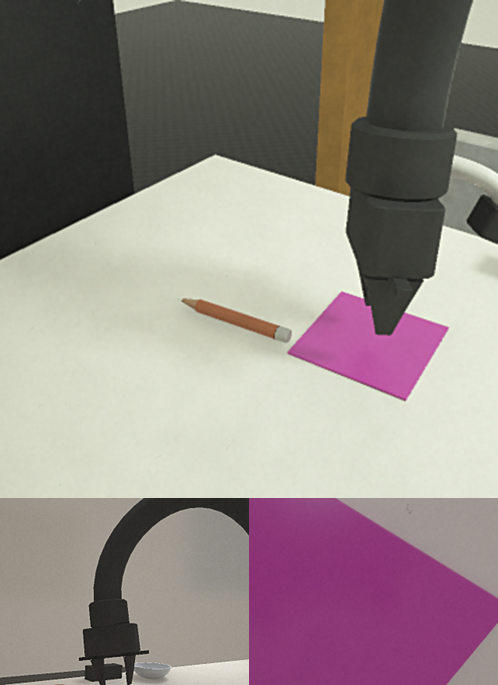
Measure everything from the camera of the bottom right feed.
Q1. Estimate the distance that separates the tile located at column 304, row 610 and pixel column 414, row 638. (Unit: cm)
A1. 3.5 cm

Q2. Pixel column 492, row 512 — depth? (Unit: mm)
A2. 103 mm

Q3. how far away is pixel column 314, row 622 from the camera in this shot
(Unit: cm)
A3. 10.8 cm

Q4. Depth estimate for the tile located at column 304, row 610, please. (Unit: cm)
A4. 10.6 cm

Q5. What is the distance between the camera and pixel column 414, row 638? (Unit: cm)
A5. 11.5 cm

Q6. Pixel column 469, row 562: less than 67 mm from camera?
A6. No

